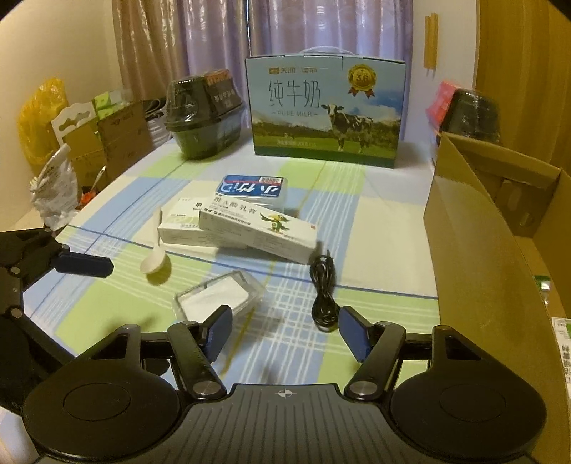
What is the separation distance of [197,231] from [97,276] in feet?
0.461

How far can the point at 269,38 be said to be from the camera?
1.070 meters

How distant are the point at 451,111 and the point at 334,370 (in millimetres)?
416

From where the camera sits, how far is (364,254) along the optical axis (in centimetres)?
29.8

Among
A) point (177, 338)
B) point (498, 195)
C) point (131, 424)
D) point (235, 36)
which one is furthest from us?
point (235, 36)

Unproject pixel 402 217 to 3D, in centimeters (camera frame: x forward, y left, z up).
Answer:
(34.3, -16.3, 4.1)

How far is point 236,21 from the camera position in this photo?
3.293ft

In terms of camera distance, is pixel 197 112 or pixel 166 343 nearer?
pixel 166 343

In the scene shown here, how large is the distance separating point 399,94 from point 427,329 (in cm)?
35.7

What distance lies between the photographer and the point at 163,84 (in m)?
1.358

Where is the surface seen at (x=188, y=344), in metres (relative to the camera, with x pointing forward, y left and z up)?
(0.080, 0.031, -0.032)

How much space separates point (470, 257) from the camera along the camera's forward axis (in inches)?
6.80

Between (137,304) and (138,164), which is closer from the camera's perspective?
(137,304)

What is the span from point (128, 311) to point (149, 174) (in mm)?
344

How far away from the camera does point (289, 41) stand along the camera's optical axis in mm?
1063

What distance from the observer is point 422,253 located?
0.291m

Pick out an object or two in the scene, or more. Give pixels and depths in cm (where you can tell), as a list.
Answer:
- black cable (323, 293)
- clear case (218, 294)
- cardboard box (475, 228): 16.7 cm

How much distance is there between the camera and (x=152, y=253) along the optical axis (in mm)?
312
